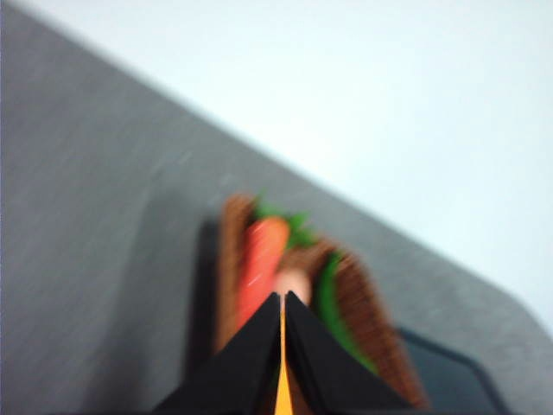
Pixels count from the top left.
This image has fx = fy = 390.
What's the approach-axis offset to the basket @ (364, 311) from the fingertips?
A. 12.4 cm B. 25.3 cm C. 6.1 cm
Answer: B. 25.3 cm
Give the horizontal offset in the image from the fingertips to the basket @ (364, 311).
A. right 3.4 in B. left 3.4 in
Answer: A. right 3.4 in
